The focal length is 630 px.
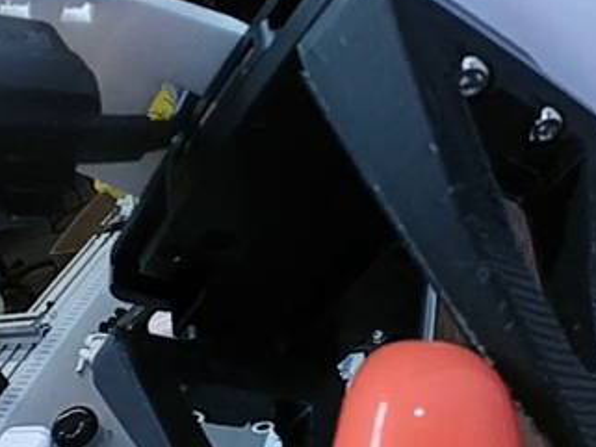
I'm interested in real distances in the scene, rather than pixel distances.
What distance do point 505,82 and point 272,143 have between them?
4.5cm

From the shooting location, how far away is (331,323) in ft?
0.529

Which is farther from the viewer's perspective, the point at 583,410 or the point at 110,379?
the point at 110,379

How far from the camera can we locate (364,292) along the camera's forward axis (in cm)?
15.5

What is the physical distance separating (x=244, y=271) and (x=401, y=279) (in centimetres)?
3.8

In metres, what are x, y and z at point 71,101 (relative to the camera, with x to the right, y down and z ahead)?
(-0.039, -0.020, 0.103)

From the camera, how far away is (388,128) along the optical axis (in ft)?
0.283

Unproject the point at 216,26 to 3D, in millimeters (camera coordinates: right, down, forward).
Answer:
(-18, -40, 126)

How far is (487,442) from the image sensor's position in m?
0.067

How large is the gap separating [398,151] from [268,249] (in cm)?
6.2

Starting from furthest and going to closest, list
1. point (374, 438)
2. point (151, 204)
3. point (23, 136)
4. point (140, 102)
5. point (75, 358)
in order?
point (75, 358) → point (151, 204) → point (140, 102) → point (23, 136) → point (374, 438)

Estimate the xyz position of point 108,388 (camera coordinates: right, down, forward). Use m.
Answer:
(-0.044, 0.038, 0.139)

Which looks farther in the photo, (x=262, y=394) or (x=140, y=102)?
(x=262, y=394)

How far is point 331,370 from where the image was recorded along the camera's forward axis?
0.168 m

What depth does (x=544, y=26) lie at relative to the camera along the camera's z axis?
0.636m

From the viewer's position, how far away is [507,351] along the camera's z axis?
7.4 centimetres

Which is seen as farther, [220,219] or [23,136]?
[220,219]

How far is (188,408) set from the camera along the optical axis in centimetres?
13.2

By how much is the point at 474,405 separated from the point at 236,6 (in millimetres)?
124

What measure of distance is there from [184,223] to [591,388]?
85 millimetres

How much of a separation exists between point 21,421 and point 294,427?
1.891 feet

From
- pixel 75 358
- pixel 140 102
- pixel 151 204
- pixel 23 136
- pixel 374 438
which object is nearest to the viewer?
pixel 374 438

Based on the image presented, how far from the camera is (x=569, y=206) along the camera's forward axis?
10.7 cm
